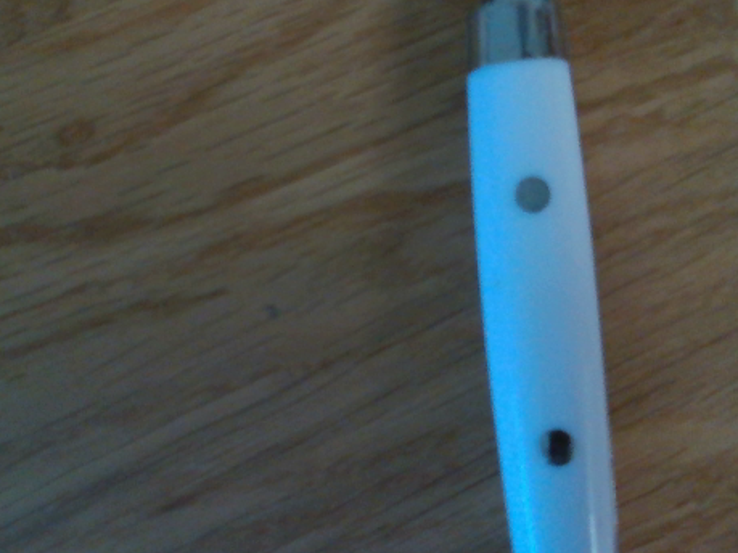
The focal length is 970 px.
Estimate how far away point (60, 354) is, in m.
0.153
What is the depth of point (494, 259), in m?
0.140
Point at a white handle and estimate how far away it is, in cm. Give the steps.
Pixel: (539, 338)
Edges: (483, 318), (598, 307)
Size in the image = √((598 - 483)² + (318 - 307)²) = 116 px
Real size ≈ 1.6 cm
Depth = focal length · real size / size in the image = 970 · 1.6 / 116 = 13.4 cm
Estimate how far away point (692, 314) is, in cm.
14.9
